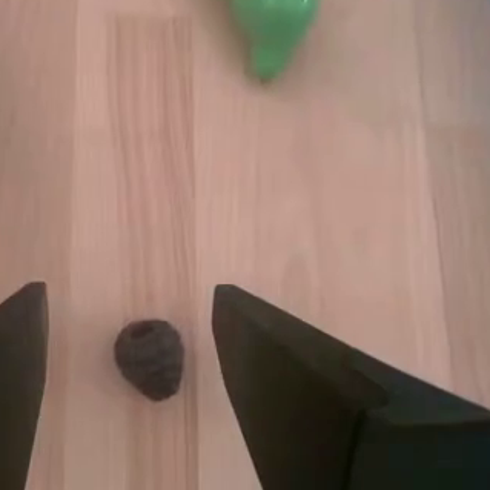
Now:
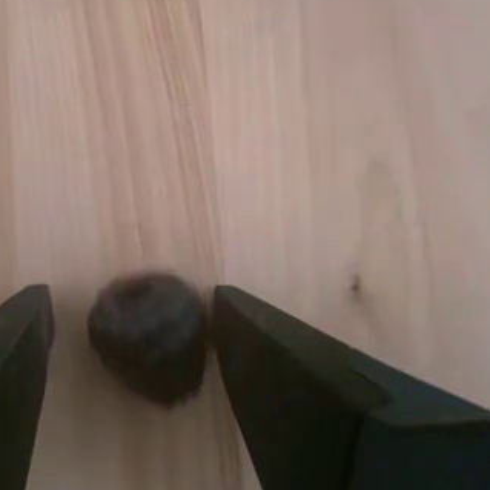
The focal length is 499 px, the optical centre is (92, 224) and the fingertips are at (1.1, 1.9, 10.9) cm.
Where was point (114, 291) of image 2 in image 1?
[130, 329]
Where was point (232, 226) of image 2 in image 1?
[204, 295]
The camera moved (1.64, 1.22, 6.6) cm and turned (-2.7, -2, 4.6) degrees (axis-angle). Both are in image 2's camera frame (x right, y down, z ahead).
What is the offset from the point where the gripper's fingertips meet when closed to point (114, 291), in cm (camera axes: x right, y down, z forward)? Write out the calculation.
Match in image 1: (130, 329)
Lens distortion: small
With the camera's turn undone = (130, 329) rotated by (2.7, 2, -4.6) degrees = (154, 301)
Disparity in x = 154 - 114 = 40 px
Pixels from centre = 154 - 92 = 62 px
Depth = (focal length · move right - pixels from centre · move ahead) / disparity = (499 · 1.64 - 62 · 6.6) / 40 = (818.36 - 409.2) / 40 = 409.16 / 40 = 10.2 cm
Right of the camera = (x - centre x) · depth / focal length = (114 - 92) · 10.2 / 499 = 0.4 cm
Down from the camera = (y - centre y) · depth / focal length = (291 - 224) · 10.2 / 499 = 1.4 cm
Offset = (right, down, depth) - fingertips = (0.4, 1.4, 10.2) - (1.1, 1.9, 10.9) = (-0.7, -0.5, -0.7) cm
Between the fingers? yes
